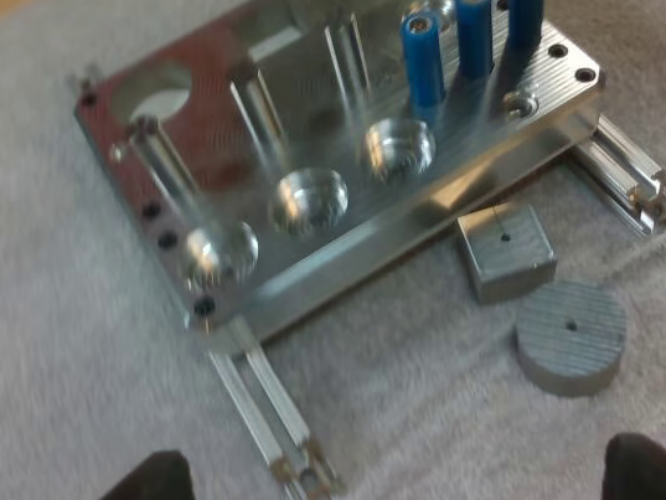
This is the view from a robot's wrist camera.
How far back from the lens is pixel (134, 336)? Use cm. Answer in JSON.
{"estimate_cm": 42.7}

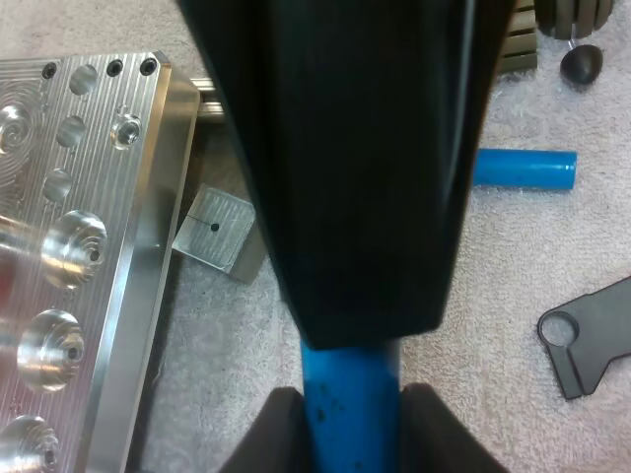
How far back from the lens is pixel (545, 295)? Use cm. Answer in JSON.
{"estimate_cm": 28.4}

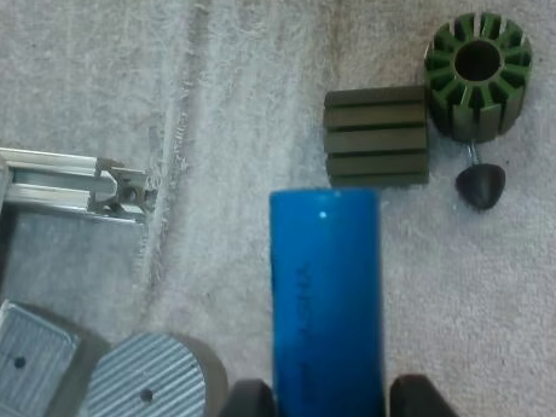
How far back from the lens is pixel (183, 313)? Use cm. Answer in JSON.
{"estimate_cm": 32.4}

